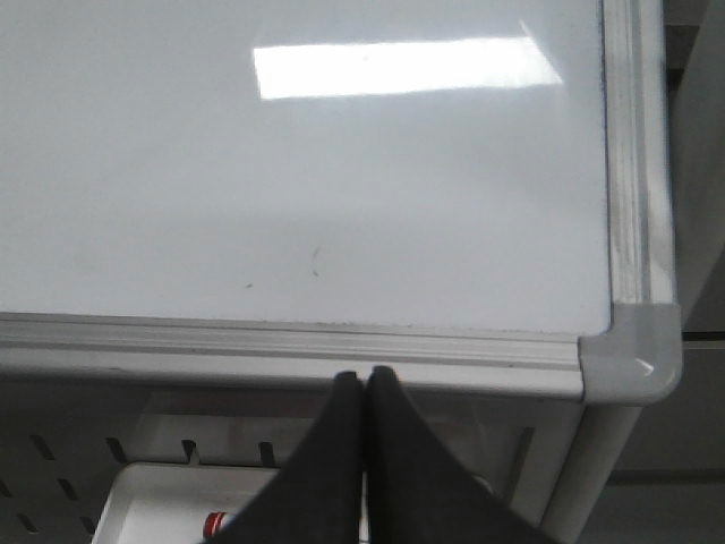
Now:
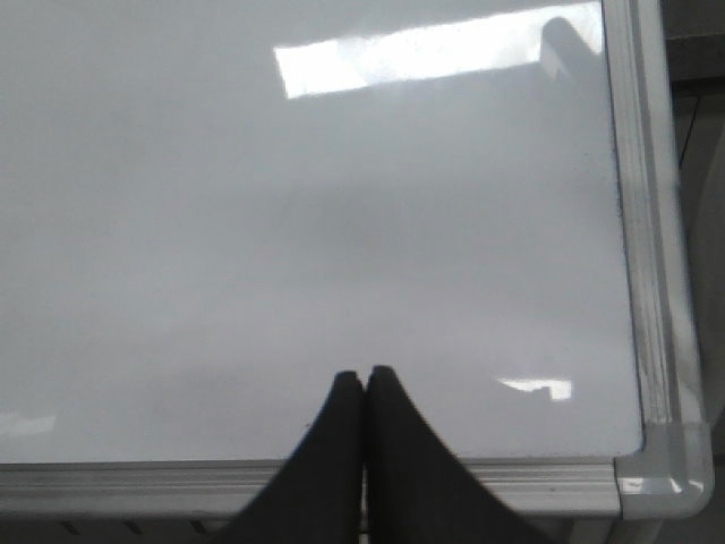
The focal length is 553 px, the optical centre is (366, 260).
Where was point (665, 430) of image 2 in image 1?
[634, 310]
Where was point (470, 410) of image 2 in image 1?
[429, 281]
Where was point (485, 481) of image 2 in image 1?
[439, 353]
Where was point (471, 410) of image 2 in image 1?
[430, 281]
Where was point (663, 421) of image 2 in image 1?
[632, 300]
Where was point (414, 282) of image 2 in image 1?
[379, 143]
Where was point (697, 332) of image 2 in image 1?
[673, 212]
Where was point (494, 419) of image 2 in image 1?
[454, 292]
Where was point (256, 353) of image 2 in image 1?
[197, 205]
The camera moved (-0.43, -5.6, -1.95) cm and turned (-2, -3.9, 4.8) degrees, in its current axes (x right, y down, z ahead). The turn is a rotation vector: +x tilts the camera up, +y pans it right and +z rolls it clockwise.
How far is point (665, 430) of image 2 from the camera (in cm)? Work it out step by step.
Match in image 1: (634, 310)
Lens distortion: small
With the camera's turn undone = (634, 310) rotated by (2, 3.9, -4.8) degrees = (684, 267)
Disparity in y = 267 - 430 = -163 px
Pixels from centre = 267 - 260 = 7 px
Depth = (focal length · move down - pixels from centre · move ahead) / disparity = (553 · (-5.6) - 7 · (-1.95)) / (-163) = (-3096.8 - (-13.65)) / (-163) = -3083.15 / (-163) = 18.9 cm
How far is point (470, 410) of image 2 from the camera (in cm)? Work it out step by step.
Match in image 1: (429, 281)
Lens distortion: small
With the camera's turn undone = (429, 281) rotated by (2, 3.9, -4.8) degrees = (468, 255)
Disparity in y = 255 - 410 = -155 px
Pixels from centre = 255 - 260 = -5 px
Depth = (focal length · move down - pixels from centre · move ahead) / disparity = (553 · (-5.6) - (-5) · (-1.95)) / (-155) = (-3096.8 - 9.75) / (-155) = -3106.55 / (-155) = 20.0 cm
